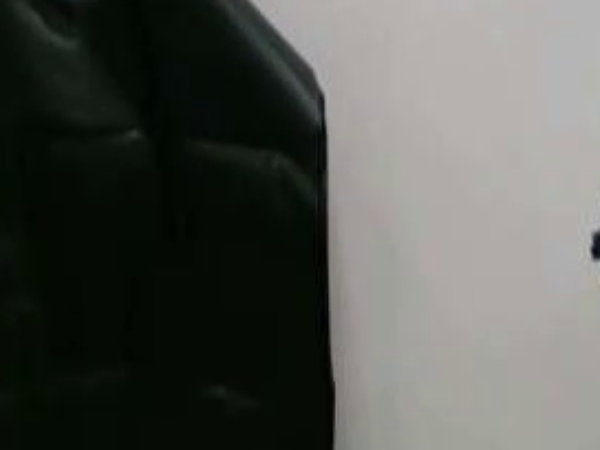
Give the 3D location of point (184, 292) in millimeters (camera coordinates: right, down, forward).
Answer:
(-71, 31, 428)

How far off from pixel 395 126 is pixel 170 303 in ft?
0.521

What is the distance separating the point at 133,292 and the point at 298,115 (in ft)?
0.453

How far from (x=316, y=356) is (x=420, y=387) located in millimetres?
101

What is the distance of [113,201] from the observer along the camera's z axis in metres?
0.427

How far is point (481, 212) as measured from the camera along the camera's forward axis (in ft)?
1.498

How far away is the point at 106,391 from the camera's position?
451 millimetres

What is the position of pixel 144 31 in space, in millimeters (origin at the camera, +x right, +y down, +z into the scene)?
(-91, -83, 405)

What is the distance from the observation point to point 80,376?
17.58 inches

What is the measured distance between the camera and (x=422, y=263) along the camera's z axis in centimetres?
46.2

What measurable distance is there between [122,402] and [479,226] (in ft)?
0.788

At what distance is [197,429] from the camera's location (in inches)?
17.33

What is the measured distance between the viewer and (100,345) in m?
0.444

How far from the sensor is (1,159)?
1.346 feet

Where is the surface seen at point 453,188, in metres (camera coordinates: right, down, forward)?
(0.091, -0.017, 0.453)

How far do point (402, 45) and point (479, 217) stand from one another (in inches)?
3.70

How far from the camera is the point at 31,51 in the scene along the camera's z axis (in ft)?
1.325

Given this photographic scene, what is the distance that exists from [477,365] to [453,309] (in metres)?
0.033
